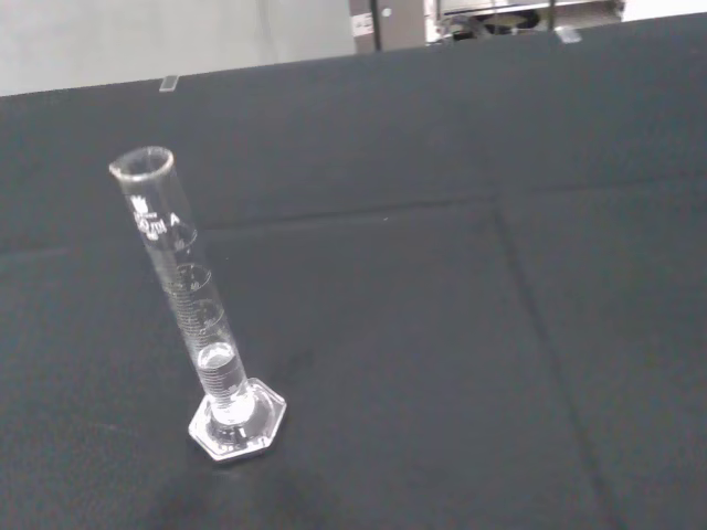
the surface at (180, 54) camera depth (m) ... 2.010
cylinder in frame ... Y
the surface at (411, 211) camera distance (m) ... 0.594
